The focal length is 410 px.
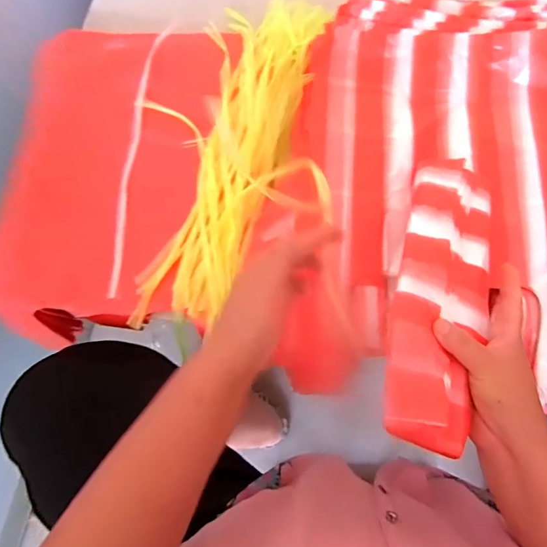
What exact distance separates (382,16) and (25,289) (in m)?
0.58

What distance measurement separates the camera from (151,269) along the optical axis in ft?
1.79

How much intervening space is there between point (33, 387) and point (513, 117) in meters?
0.68

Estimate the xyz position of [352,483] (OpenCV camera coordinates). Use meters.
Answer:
(0.087, 0.224, 0.445)

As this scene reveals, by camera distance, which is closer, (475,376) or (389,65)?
(475,376)

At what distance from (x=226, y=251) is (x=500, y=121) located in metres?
0.39

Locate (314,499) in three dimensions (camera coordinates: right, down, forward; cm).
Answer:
(4.1, 21.5, 40.1)

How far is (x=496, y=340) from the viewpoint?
346 millimetres

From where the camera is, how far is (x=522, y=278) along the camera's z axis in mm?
437

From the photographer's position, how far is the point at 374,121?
0.50m

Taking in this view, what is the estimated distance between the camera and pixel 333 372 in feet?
1.55

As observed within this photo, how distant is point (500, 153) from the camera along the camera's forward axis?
0.48 metres

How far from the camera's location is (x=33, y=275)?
56.0 cm

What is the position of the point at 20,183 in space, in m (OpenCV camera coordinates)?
(-0.325, -0.120, 0.568)

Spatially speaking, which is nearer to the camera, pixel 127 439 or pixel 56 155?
pixel 127 439

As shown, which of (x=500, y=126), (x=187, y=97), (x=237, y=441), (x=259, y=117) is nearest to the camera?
(x=500, y=126)

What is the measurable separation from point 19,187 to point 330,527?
1.773ft

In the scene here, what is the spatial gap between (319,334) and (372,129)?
264 mm

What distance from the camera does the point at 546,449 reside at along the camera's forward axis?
1.038 ft

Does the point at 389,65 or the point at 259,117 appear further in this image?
the point at 259,117

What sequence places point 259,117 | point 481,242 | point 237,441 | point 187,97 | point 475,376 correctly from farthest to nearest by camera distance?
point 237,441
point 187,97
point 259,117
point 481,242
point 475,376

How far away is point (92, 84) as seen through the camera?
2.087ft

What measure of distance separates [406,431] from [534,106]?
1.435 ft
